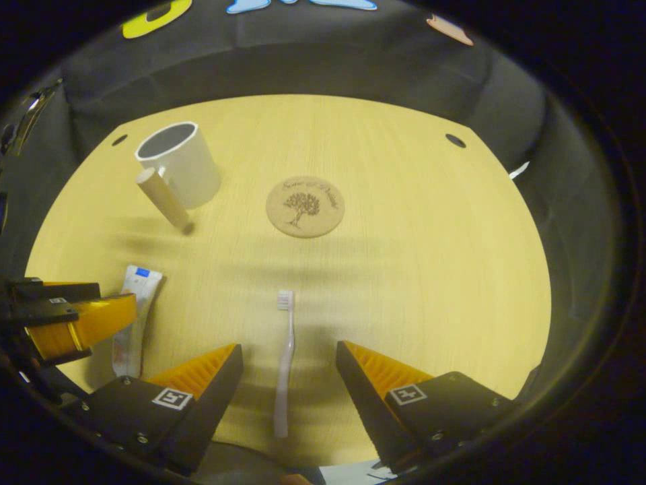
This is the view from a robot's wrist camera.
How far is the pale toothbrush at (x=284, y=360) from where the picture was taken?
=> I'd say 17.0 cm.
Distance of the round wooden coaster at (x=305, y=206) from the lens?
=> Depth: 25.9 cm.
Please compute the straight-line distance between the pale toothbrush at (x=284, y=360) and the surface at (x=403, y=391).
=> ~13.2 cm
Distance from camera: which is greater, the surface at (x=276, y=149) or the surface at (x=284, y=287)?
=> The more distant is the surface at (x=276, y=149).
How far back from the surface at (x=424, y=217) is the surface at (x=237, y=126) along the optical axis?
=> Around 7.7 cm, I think.
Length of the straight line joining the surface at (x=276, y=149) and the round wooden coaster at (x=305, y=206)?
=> Best guess: 14.2 cm.
